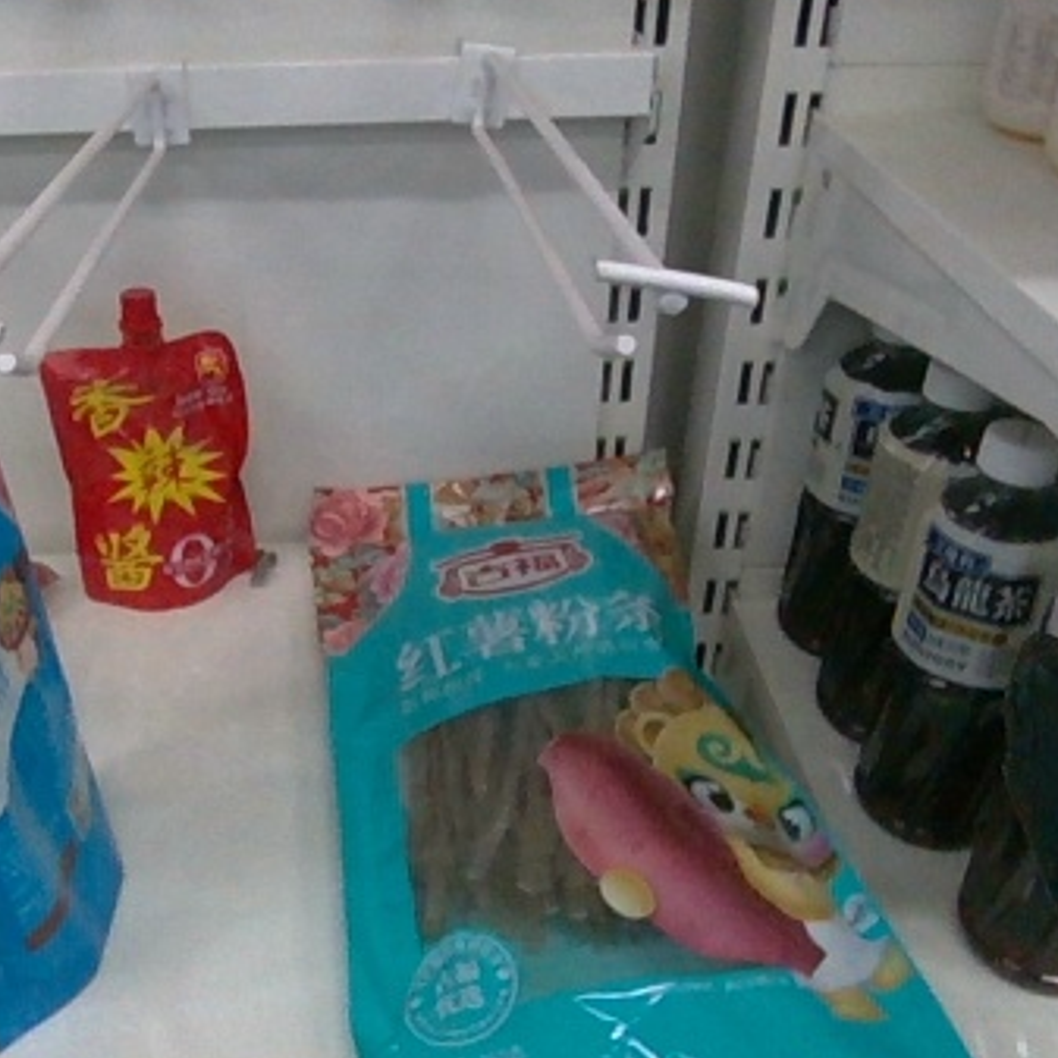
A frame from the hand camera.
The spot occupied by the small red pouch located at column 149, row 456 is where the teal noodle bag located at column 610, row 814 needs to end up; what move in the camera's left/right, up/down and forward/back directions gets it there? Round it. left by 20 centimetres, then up by 13 centimetres, then forward by 16 centimetres
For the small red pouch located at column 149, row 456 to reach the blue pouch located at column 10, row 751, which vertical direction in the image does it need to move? down
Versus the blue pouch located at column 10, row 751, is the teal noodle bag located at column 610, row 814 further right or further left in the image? right
